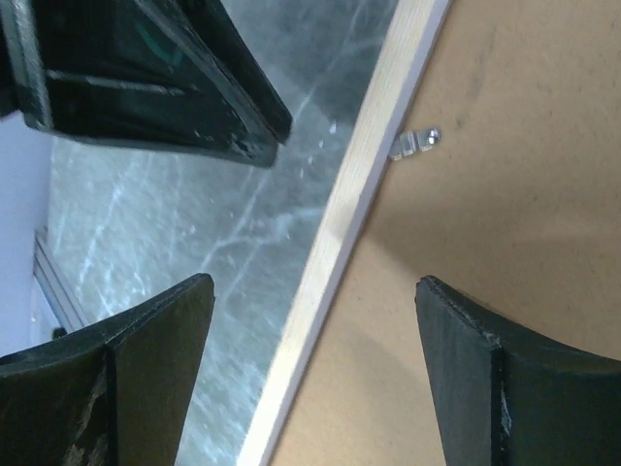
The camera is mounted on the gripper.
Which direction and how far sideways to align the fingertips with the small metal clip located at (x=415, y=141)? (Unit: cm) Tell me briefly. Probably 3.8 centimetres right.
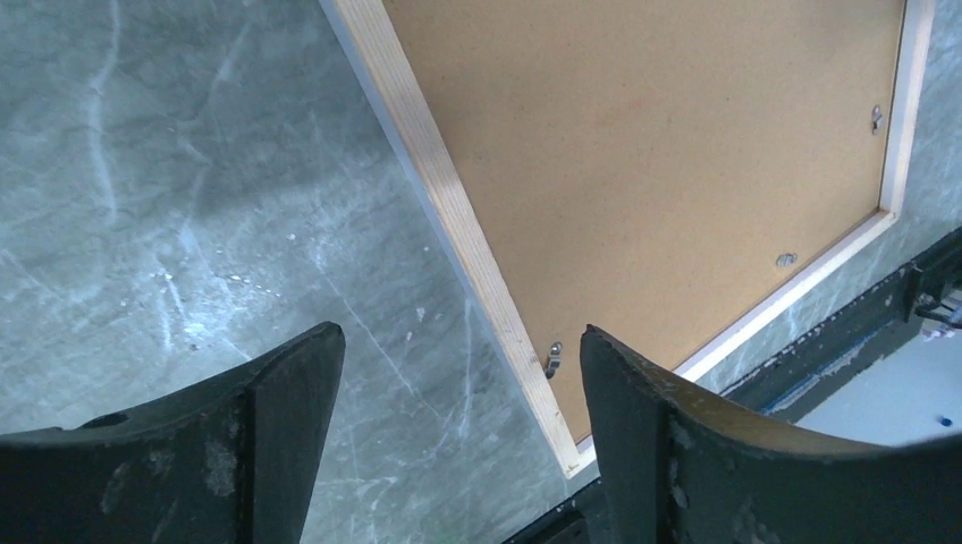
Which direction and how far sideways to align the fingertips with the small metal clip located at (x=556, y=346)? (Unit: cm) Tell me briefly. Probably 4.9 centimetres right.
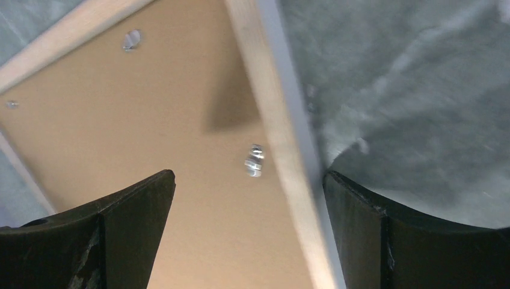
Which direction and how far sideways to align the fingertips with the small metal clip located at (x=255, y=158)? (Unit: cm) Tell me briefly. Probably 0.3 centimetres right.
